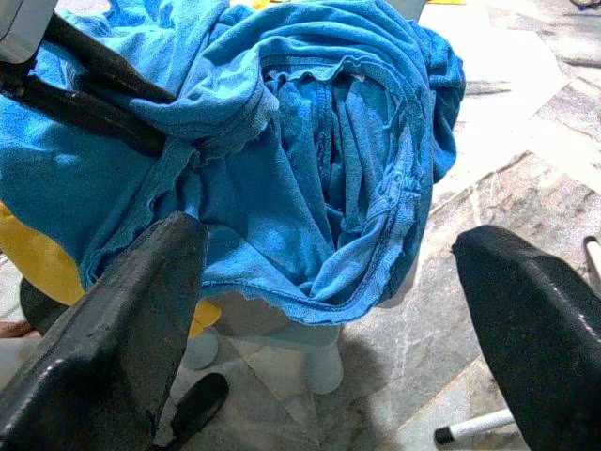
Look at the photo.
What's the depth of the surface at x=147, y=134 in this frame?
22.6 centimeters
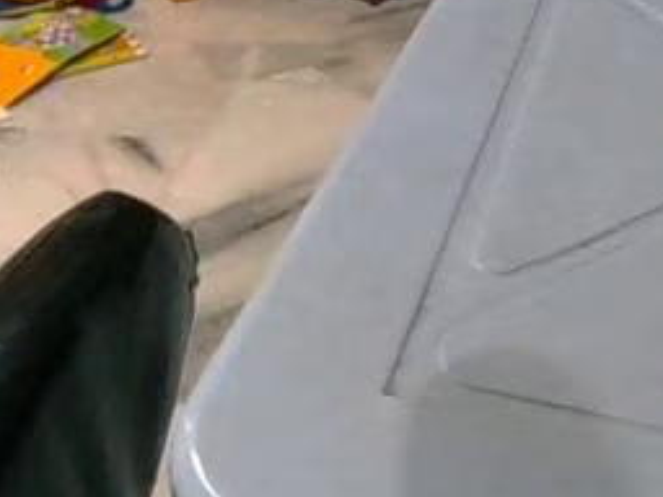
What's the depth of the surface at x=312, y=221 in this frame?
20.1 centimeters
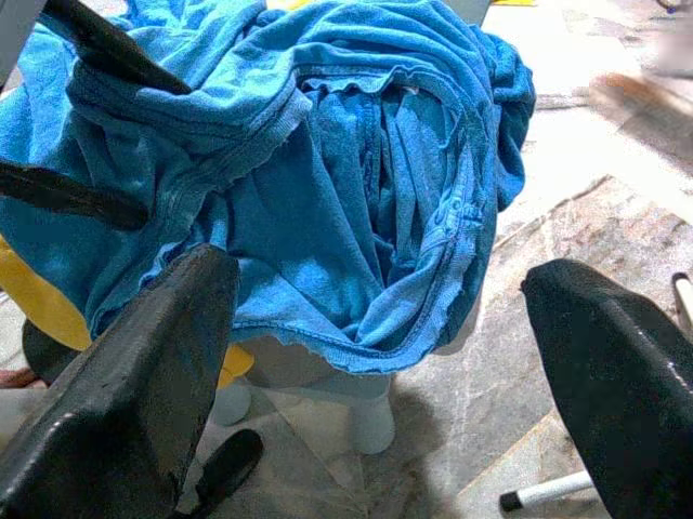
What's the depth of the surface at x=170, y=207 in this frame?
22.8 centimeters
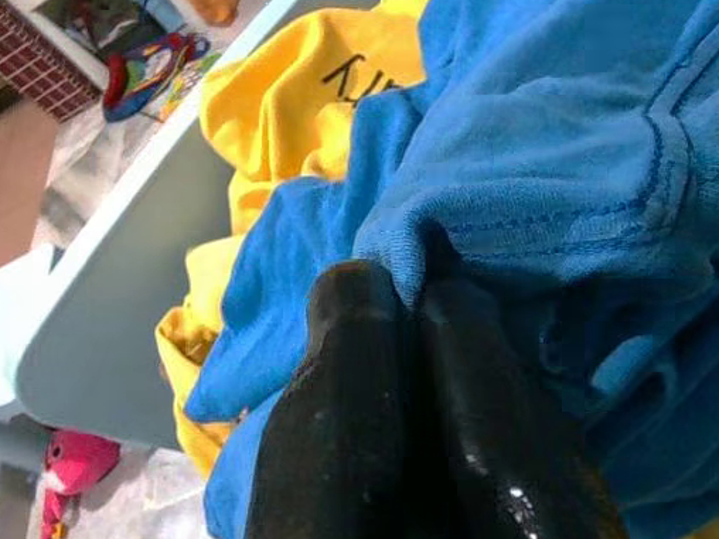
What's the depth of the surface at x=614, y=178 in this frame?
9.0 centimeters
